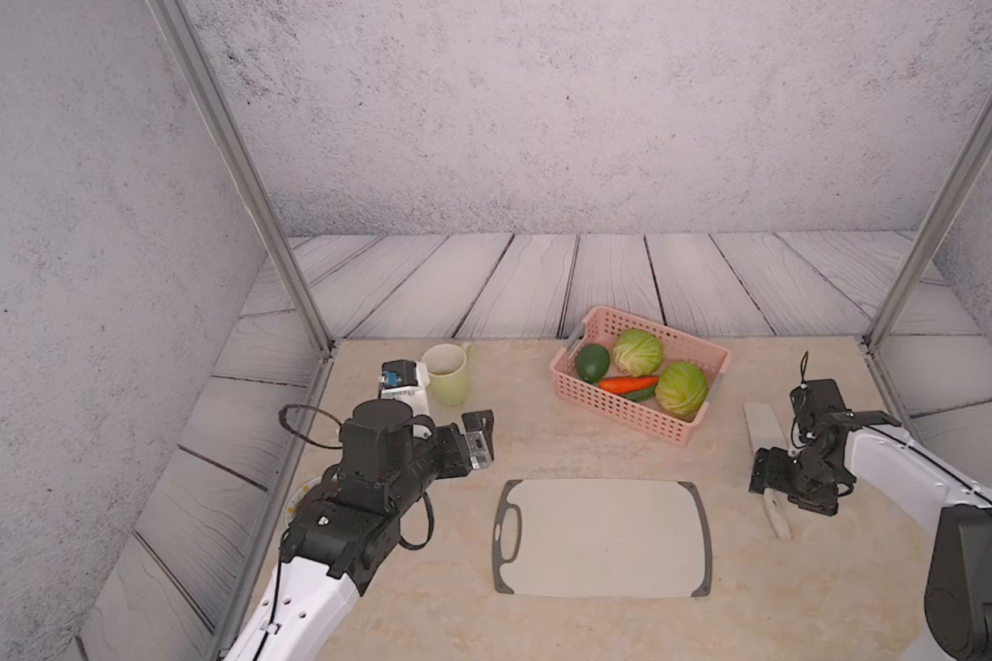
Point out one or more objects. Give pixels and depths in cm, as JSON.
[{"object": "white ceramic knife", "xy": [765, 432], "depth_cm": 108.2}, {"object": "white grey-rimmed cutting board", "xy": [616, 537], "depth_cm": 95.2}, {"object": "dark green avocado", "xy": [591, 364], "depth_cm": 114.9}, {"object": "pink plastic basket", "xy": [599, 326], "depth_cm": 121.6}, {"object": "orange carrot", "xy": [615, 386], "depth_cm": 112.8}]
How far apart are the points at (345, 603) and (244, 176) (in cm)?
77.8
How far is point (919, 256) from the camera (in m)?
1.087
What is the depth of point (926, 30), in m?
0.827
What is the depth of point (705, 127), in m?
0.932
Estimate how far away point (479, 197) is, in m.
1.022
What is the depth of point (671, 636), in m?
0.849
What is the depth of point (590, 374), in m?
1.130
